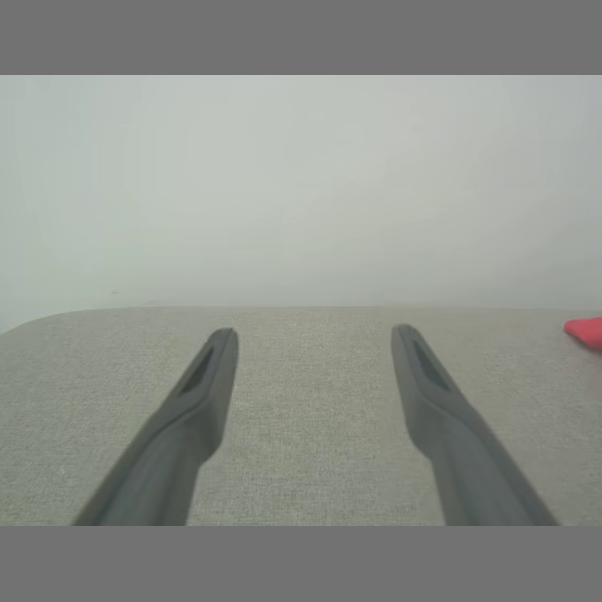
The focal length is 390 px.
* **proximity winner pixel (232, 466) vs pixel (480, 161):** pixel (232, 466)
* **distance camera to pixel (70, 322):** 464 millimetres
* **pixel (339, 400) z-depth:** 307 millimetres
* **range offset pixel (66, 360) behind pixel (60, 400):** 57 millimetres
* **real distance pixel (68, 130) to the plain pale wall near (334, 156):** 379 millimetres
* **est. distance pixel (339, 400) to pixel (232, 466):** 95 millimetres
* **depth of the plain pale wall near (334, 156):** 569 millimetres
